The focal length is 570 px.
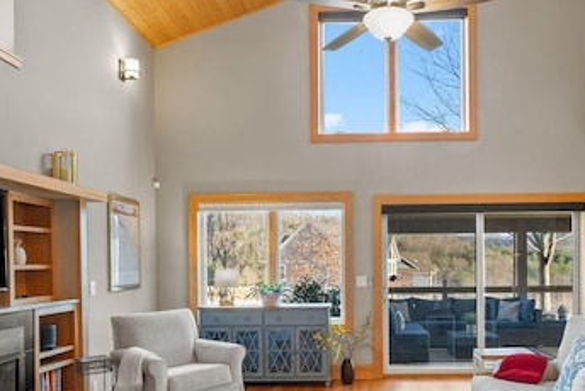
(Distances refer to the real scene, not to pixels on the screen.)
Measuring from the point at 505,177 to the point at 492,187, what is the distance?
184 mm

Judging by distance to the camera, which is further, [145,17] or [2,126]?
[145,17]

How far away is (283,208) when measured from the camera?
20.9 ft

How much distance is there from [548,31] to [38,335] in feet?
18.7

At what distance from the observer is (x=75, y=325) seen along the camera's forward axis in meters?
4.39

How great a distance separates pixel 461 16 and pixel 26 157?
15.2 ft

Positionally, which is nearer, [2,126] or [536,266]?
[2,126]

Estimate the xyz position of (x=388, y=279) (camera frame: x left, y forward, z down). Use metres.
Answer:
(-1.07, 6.19, 0.94)

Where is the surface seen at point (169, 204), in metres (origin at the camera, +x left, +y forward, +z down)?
(1.36, 6.54, 0.12)

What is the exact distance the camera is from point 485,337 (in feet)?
19.9

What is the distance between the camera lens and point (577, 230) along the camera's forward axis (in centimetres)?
605

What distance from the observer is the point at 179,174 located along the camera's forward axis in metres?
6.55

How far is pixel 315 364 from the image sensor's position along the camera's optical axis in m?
5.64

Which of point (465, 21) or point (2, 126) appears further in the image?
point (465, 21)

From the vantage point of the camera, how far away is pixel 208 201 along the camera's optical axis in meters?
6.44

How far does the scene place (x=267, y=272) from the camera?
637cm

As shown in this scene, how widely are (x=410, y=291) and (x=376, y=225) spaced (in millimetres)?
839

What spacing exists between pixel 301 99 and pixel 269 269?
1.92 m

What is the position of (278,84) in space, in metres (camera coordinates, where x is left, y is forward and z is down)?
(0.14, 6.50, -1.21)

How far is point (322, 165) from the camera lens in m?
6.35

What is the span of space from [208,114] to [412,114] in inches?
89.5
